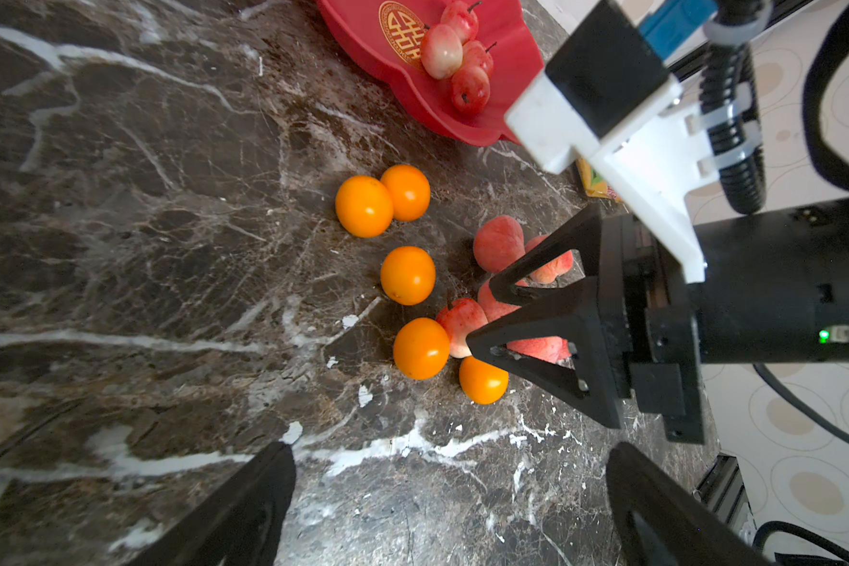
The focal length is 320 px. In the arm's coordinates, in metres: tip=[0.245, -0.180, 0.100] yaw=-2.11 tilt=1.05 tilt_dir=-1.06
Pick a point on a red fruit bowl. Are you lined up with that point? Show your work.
Red fruit bowl: pixel (374, 21)
Going straight down, the gripper lands at: (328, 442)
Gap right in the picture ≈ -0.007 m, ignoring height (the point only appears right of the landing spot because of the viewpoint)
Gap up in the picture ≈ 0.280 m
Picture right, in the arm's axes = (cos(yaw), sin(yaw)) = (cos(-2.11), sin(-2.11)) = (-0.513, -0.858)
Picture up, in the arm's axes = (-sin(yaw), cos(yaw)) = (0.858, -0.513)
Move = gap right × picture right + gap up × picture up = -0.007 × (-0.513, -0.858) + 0.280 × (0.858, -0.513) = (0.244, -0.138) m
New position = tip + move = (0.245, -0.180) + (0.244, -0.138) = (0.489, -0.318) m
Length of the move = √(0.244² + (-0.138)²) = 0.280 m
Lined up (within 0.02 m)? 0.280 ≥ 0.02, so no
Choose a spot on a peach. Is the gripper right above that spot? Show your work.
Peach: pixel (496, 245)
Going straight down, the gripper lands at: (328, 442)
Gap right in the picture ≈ 0.094 m
Gap up in the picture ≈ 0.121 m
Picture right, in the arm's axes = (cos(yaw), sin(yaw)) = (cos(-2.11), sin(-2.11)) = (-0.513, -0.858)
Picture up, in the arm's axes = (-sin(yaw), cos(yaw)) = (0.858, -0.513)
Move = gap right × picture right + gap up × picture up = 0.094 × (-0.513, -0.858) + 0.121 × (0.858, -0.513) = (0.056, -0.143) m
New position = tip + move = (0.245, -0.180) + (0.056, -0.143) = (0.301, -0.323) m
Length of the move = √(0.056² + (-0.143)²) = 0.154 m
Lined up (within 0.02 m)? 0.154 ≥ 0.02, so no
